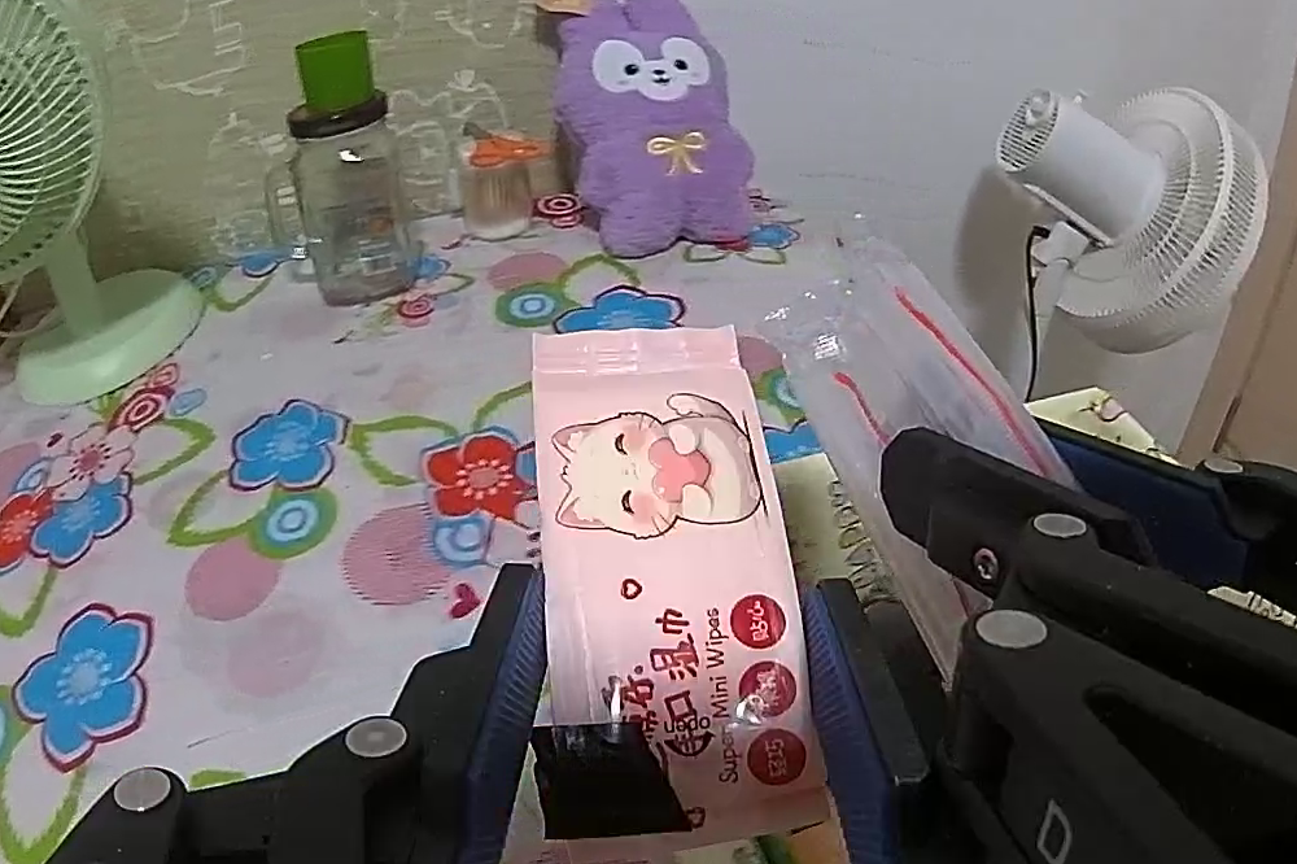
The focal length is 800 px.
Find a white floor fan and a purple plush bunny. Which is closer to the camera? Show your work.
White floor fan: pixel (1129, 219), depth: about 66.9 cm
Purple plush bunny: pixel (655, 129), depth: about 55.8 cm
Compare the depths: 55.8 < 66.9
Answer: purple plush bunny
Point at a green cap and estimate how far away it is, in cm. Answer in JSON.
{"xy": [333, 69], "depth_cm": 45.7}
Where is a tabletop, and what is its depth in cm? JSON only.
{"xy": [169, 518], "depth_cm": 36.4}
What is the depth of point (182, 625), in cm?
30.8
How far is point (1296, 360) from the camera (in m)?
0.96
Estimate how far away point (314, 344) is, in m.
0.50
